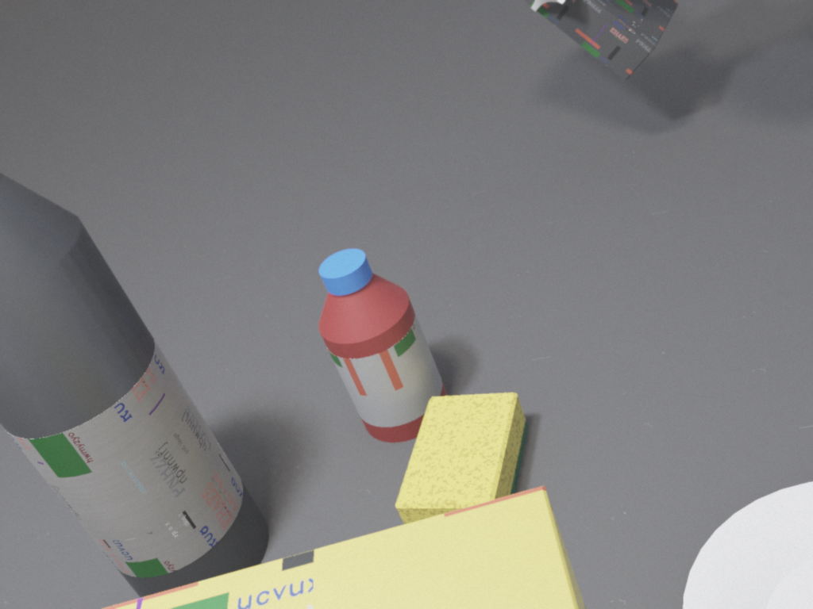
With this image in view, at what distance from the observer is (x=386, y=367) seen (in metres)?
0.553

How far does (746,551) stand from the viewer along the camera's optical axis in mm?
433

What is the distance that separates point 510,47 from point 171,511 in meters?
0.771

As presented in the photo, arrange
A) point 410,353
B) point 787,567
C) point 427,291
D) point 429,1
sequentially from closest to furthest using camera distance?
point 787,567
point 410,353
point 427,291
point 429,1

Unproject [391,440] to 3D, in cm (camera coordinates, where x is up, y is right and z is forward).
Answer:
(-9.0, -1.0, 59.0)

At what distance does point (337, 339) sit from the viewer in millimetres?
546

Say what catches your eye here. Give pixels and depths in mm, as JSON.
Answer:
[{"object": "bottle", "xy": [377, 347], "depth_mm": 544}]

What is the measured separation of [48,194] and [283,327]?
596mm

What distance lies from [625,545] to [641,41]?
1.359 feet

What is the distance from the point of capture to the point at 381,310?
1.778 ft

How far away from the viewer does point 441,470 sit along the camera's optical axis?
51.3 cm

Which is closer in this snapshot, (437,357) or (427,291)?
(437,357)

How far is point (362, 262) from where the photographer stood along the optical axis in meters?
0.536

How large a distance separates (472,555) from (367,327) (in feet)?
1.009

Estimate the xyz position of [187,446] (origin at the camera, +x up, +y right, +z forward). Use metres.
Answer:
(-0.078, -0.120, 0.488)

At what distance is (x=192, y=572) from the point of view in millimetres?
509

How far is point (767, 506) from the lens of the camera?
0.446 metres

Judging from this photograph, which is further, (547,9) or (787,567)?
(547,9)
